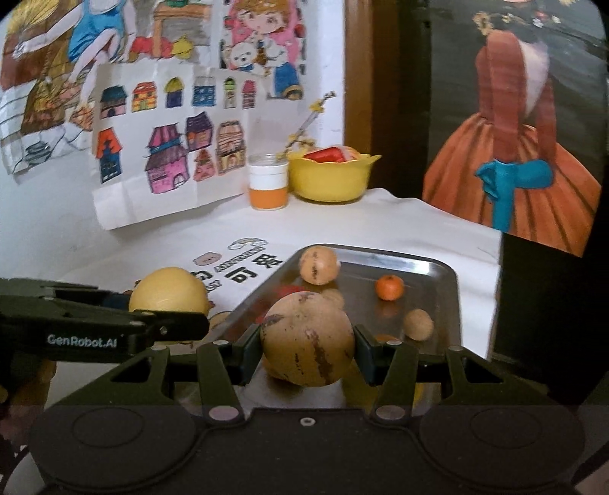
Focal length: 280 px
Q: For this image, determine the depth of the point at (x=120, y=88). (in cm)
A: Roughly 29 centimeters.
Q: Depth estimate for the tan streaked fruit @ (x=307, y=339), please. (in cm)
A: It's roughly 11 centimeters from the lens.
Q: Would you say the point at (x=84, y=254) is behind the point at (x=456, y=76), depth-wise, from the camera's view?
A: No
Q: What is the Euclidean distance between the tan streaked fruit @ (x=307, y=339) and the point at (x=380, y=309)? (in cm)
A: Somewhere around 18 centimeters.
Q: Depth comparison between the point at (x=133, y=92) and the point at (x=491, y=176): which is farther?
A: The point at (x=491, y=176) is the more distant one.
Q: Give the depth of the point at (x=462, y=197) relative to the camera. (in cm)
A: I'd estimate 77 centimeters.
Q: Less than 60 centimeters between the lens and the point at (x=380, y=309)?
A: Yes
